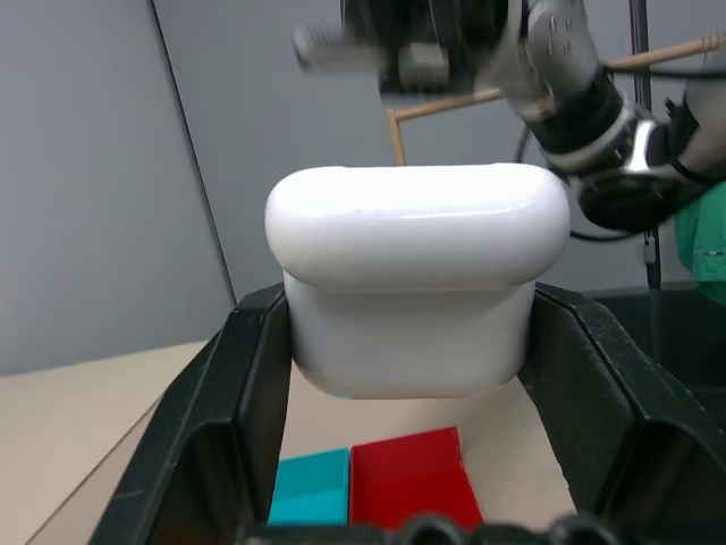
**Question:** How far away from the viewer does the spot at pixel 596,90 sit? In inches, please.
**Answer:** 11.1

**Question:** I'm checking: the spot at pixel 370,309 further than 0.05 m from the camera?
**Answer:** yes

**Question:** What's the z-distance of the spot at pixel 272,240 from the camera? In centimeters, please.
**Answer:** 7.7

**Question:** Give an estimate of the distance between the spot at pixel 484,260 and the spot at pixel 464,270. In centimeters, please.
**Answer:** 0.4

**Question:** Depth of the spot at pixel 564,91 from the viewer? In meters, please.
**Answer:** 0.274

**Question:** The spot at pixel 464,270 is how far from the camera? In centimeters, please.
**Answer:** 7.2

